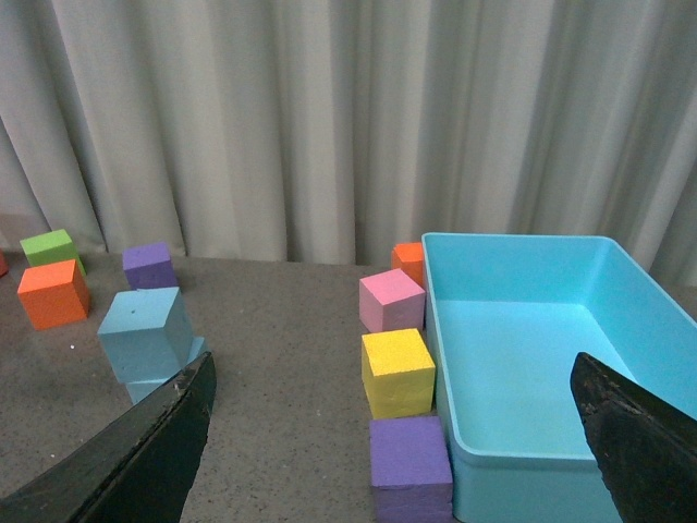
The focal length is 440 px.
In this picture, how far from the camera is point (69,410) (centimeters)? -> 44.7
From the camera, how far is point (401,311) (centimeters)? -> 51.1
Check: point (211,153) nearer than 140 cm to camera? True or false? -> true
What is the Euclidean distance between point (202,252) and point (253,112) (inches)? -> 10.3
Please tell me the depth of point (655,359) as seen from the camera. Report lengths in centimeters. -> 44.5
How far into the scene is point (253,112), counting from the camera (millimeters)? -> 589
